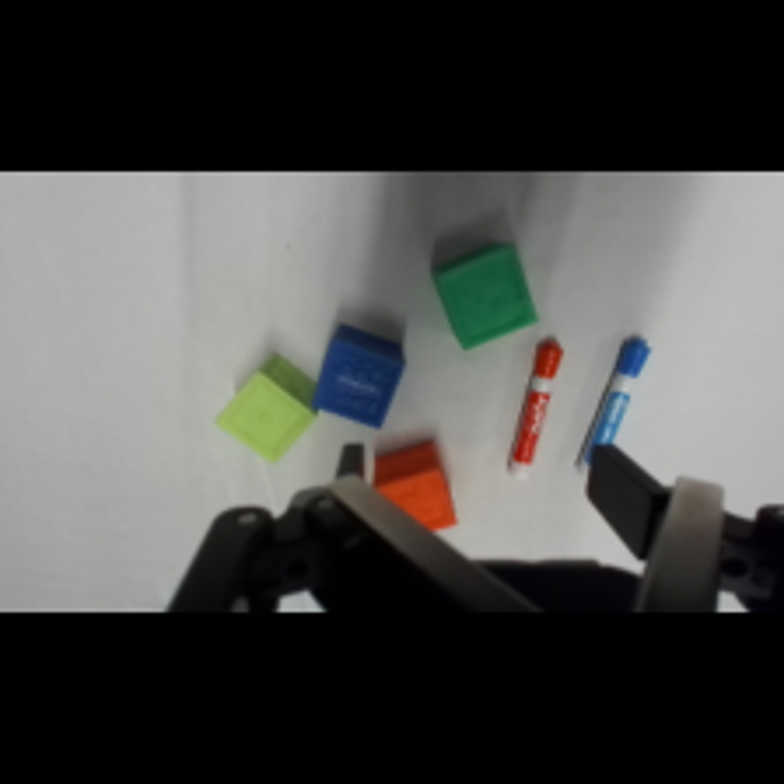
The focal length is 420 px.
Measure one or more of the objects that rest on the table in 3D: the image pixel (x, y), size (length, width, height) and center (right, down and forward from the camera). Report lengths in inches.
- blue block: [362, 372]; [2.4, 2.2, 2.1]; [-1.0, -0.6, 13.2] in
- lime green block: [271, 411]; [2.4, 2.2, 2.0]; [-3.6, 0.4, 13.6] in

